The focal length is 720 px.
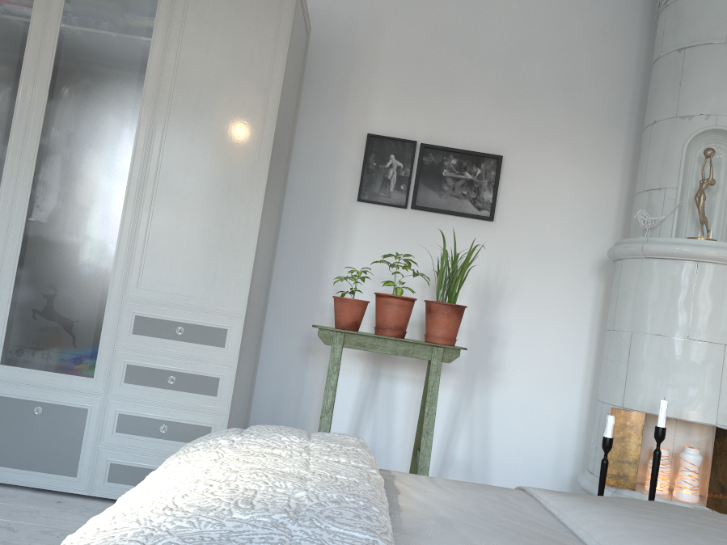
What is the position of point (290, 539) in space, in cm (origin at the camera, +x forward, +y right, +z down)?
(78, -8, 29)

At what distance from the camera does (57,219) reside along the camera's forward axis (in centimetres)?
525

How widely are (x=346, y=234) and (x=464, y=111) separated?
2.82 ft

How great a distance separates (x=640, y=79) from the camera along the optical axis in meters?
3.61

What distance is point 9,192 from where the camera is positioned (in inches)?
111

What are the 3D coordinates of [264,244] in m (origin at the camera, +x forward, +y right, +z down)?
(3.05, -0.42, -0.12)

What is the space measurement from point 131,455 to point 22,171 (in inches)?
46.5

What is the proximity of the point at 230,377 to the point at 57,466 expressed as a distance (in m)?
0.74

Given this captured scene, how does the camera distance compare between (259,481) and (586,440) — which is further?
(586,440)

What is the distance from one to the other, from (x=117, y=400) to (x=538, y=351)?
6.46 ft

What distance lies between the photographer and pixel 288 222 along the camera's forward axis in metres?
3.56

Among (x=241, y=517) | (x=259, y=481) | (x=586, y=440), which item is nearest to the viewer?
(x=241, y=517)

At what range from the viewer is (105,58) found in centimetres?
571

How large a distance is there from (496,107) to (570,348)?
1268 millimetres

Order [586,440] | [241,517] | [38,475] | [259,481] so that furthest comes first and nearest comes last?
[586,440], [38,475], [259,481], [241,517]

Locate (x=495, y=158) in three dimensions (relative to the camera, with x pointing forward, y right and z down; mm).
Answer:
(3557, 657, -570)

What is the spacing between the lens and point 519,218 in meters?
3.57

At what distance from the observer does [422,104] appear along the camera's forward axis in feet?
11.8

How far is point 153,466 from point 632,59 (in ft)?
9.74

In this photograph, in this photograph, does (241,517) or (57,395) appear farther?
(57,395)

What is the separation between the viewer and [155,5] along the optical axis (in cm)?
622

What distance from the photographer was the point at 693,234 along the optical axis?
9.80 feet

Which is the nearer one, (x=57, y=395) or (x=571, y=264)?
(x=57, y=395)
